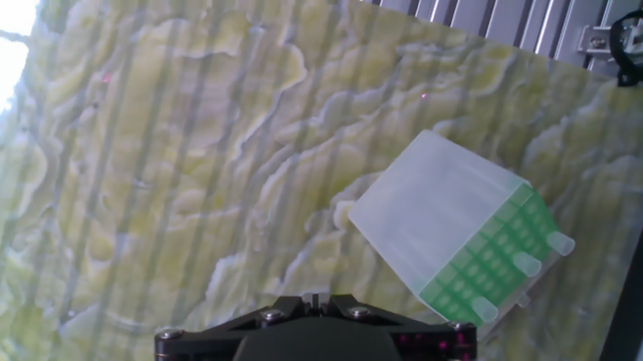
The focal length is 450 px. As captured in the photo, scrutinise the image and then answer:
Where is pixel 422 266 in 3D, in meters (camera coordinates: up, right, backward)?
(-0.073, 0.079, -0.369)

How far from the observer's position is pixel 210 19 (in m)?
0.487

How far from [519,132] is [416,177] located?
0.155 meters

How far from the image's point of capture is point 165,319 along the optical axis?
1.660 feet

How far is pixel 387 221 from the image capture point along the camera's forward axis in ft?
1.380

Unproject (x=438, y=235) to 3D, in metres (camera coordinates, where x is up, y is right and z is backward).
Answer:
(-0.049, 0.094, -0.376)

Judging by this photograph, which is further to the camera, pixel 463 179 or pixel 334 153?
pixel 334 153

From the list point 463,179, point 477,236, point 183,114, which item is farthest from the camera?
point 183,114

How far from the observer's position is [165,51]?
1.601 ft

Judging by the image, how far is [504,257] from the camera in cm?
37.0

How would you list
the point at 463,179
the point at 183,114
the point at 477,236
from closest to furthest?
the point at 477,236 → the point at 463,179 → the point at 183,114

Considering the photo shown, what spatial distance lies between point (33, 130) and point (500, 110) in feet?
1.663

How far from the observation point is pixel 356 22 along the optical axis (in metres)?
0.490

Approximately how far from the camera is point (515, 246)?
36.9 centimetres

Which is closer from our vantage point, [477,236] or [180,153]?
[477,236]

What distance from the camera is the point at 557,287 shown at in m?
0.511

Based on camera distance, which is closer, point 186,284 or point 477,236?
point 477,236

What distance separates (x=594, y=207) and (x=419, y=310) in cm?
22.4

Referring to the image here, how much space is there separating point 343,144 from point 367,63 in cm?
9.2

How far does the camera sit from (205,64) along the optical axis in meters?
0.490

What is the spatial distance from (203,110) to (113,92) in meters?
0.098

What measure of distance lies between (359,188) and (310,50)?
15.8 centimetres

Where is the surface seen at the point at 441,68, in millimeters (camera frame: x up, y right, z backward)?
(117, 127, -494)
